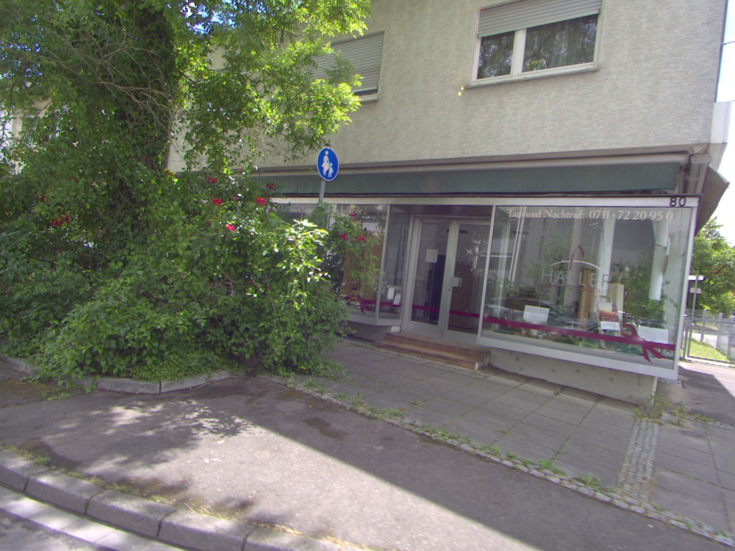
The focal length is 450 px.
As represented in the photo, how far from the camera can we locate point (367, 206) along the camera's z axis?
29.2 feet

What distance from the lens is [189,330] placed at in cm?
498

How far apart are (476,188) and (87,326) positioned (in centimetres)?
565

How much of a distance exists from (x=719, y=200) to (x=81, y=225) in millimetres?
9311

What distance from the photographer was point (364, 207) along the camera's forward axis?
921 cm

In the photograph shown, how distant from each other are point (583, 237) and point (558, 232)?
25.3 inches

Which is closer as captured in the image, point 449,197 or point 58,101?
point 58,101

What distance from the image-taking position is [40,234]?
574 cm

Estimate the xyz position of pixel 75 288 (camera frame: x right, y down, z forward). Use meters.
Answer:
(-3.31, 0.14, 5.27)

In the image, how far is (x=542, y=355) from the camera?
21.8ft

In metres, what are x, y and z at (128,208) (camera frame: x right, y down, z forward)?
(-3.09, -0.83, 6.03)

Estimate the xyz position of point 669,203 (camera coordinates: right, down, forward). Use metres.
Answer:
(4.01, -0.92, 5.90)

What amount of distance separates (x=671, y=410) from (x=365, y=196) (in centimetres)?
600

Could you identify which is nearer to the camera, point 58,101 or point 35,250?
point 58,101

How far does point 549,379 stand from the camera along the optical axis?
23.4 ft

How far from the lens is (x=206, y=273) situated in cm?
536

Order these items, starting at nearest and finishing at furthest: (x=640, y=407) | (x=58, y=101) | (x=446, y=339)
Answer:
1. (x=58, y=101)
2. (x=640, y=407)
3. (x=446, y=339)

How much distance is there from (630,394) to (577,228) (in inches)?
245

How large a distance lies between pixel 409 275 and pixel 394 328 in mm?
1067

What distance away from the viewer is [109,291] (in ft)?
15.7

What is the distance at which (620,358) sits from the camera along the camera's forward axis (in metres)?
6.07

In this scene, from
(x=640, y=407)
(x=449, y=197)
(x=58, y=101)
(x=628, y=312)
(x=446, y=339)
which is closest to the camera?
(x=58, y=101)

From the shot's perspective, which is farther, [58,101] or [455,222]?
[455,222]
